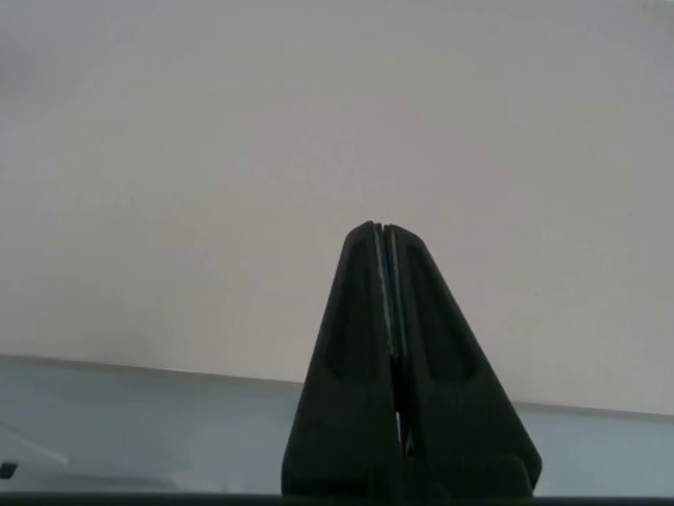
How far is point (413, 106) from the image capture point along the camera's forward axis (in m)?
0.46

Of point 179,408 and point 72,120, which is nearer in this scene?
point 179,408

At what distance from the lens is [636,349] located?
328 millimetres

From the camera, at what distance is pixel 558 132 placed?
450 mm

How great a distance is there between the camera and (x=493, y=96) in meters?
0.48

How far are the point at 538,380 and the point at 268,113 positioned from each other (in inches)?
13.05

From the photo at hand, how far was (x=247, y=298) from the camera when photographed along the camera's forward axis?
0.34 m

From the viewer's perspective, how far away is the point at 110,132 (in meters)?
0.42

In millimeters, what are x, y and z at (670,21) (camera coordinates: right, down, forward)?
(429, -298, 575)

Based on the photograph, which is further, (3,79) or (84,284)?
(3,79)

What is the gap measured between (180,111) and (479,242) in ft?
0.99

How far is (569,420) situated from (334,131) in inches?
12.16

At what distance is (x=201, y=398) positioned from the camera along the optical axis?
0.32 m

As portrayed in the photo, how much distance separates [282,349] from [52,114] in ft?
1.05

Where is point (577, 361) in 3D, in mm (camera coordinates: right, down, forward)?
(171, 77, 321)

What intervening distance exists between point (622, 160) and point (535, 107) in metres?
0.10

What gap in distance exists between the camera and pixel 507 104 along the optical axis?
470 mm

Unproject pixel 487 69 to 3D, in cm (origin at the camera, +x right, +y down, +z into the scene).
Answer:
(16.7, -20.3, 50.2)

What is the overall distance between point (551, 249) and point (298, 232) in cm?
20.7

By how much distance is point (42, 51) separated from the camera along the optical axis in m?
0.48
